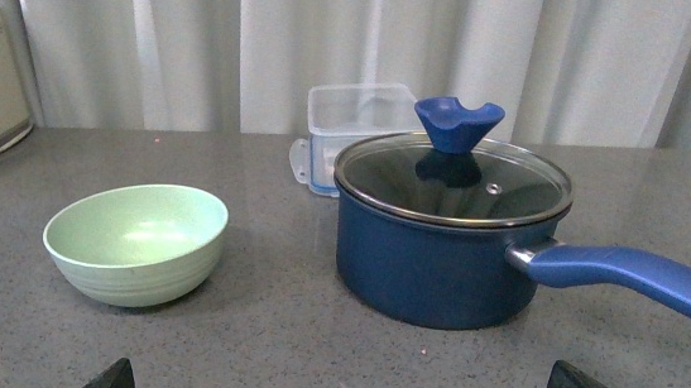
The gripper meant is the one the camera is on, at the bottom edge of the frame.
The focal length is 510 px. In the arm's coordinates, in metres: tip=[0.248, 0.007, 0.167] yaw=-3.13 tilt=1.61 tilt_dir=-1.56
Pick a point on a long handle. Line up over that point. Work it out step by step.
Long handle: at (557, 266)
Going straight down, the gripper lands: below the picture
Offset right in the picture ≈ 0.141 m
Offset up in the picture ≈ 0.170 m
Picture right, in the arm's axes = (cos(yaw), sin(yaw)) = (cos(-3.13), sin(-3.13)) = (-1.000, -0.012)
Picture up, in the arm's axes = (-sin(yaw), cos(yaw)) = (0.012, -1.000)
Move = offset right × picture right + offset up × picture up = 0.141 × (-1.000, -0.012) + 0.170 × (0.012, -1.000) = (-0.139, -0.172) m
New position = tip + move = (0.248, 0.007) + (-0.139, -0.172) = (0.109, -0.165) m
Distance to move = √((-0.139)² + (-0.172)²) = 0.221 m
Lined up to begin with (within 0.02 m)? 0.221 ≥ 0.02, so no
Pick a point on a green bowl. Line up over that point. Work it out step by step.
Green bowl: at (133, 247)
Going straight down, the gripper lands: below the picture
Offset right in the picture ≈ -0.145 m
Offset up in the picture ≈ 0.307 m
Picture right, in the arm's axes = (cos(yaw), sin(yaw)) = (cos(-3.13), sin(-3.13)) = (-1.000, -0.012)
Picture up, in the arm's axes = (-sin(yaw), cos(yaw)) = (0.012, -1.000)
Move = offset right × picture right + offset up × picture up = -0.145 × (-1.000, -0.012) + 0.307 × (0.012, -1.000) = (0.149, -0.305) m
New position = tip + move = (0.248, 0.007) + (0.149, -0.305) = (0.397, -0.298) m
Distance to move = √(0.149² + (-0.305)²) = 0.339 m
Lined up to begin with (within 0.02 m)? 0.339 ≥ 0.02, so no
